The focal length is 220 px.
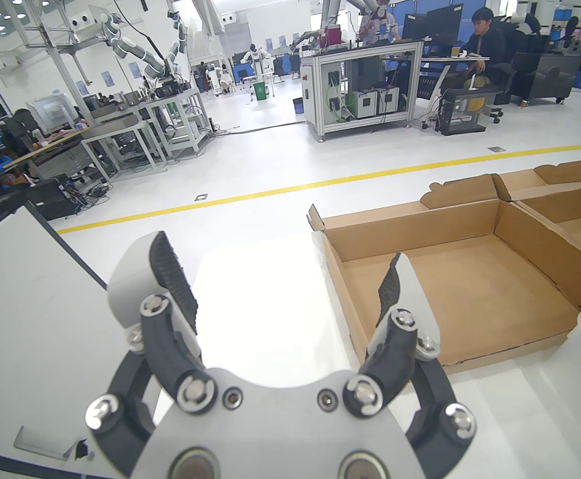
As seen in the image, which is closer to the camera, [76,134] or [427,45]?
[427,45]

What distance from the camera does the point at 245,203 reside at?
6.655 feet

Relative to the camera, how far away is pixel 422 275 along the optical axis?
36.0cm

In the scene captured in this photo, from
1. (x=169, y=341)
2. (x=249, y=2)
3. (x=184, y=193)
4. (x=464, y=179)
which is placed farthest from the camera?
(x=249, y=2)

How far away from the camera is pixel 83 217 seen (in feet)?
7.83

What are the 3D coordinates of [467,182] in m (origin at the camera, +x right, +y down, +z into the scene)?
(0.360, -0.117, 0.457)

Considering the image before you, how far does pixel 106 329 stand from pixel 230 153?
10.039 ft

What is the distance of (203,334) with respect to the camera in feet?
1.10

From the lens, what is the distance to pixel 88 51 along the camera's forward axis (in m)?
3.52

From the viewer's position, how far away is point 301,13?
201.22 inches

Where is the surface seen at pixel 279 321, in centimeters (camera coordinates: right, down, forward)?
(-1.7, 12.5, 33.8)

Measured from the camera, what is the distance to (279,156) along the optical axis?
2776 mm

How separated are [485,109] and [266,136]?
2834mm

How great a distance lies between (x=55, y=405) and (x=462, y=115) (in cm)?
371.2

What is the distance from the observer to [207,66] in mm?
6250

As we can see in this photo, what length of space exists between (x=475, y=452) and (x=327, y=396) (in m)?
0.27

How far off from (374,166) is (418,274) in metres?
2.10

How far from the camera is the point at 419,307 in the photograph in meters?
0.09

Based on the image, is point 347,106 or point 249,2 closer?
point 347,106

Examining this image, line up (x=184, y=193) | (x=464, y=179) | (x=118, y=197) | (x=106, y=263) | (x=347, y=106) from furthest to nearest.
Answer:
(x=347, y=106), (x=118, y=197), (x=184, y=193), (x=106, y=263), (x=464, y=179)

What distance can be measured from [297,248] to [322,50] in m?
3.10

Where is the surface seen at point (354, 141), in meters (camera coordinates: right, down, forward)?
(0.782, -1.206, 2.771)

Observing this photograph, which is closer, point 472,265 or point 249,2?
point 472,265
